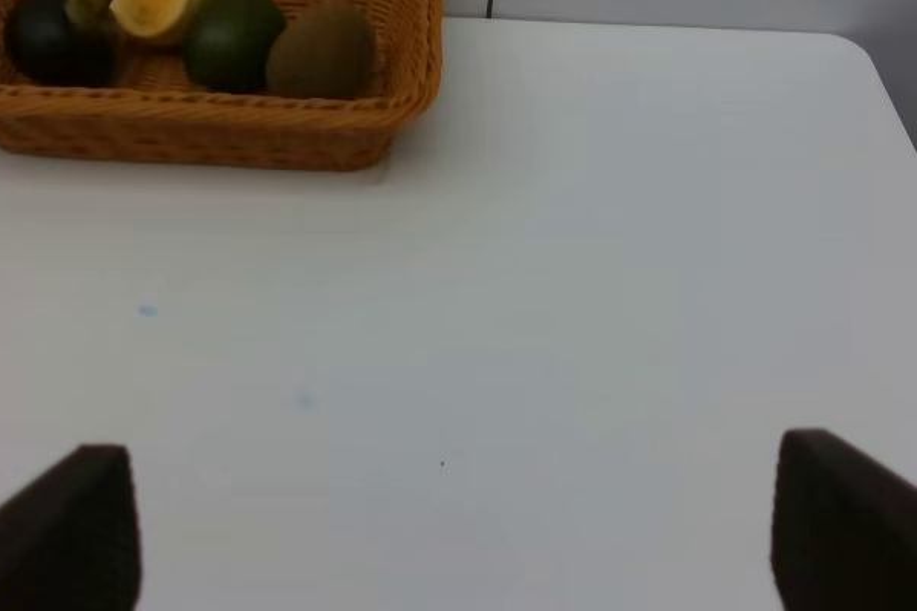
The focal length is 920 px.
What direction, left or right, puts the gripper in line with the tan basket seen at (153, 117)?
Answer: left
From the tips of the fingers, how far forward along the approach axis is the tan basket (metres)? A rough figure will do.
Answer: 0.37 m
